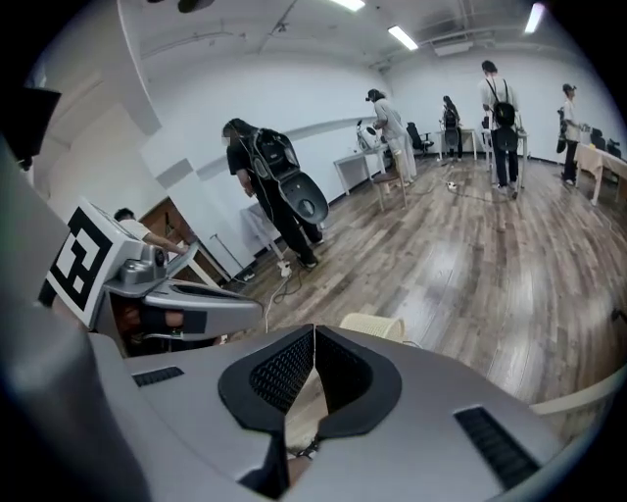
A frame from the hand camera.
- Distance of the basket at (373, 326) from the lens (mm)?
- 574 millimeters.
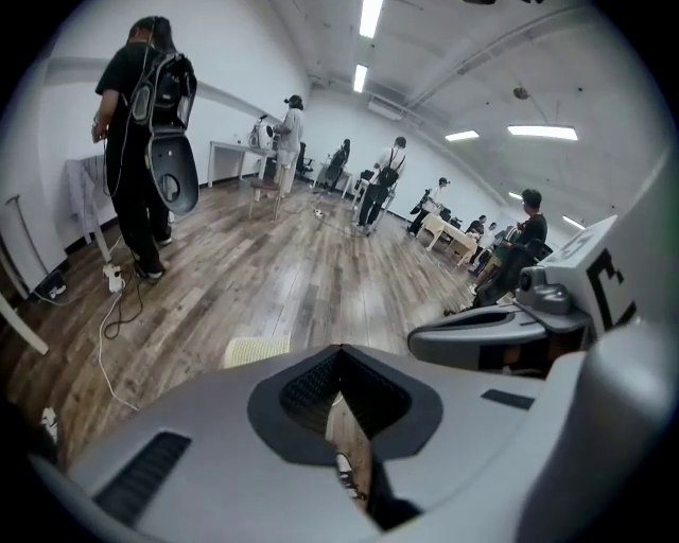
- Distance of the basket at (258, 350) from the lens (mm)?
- 536 millimeters.
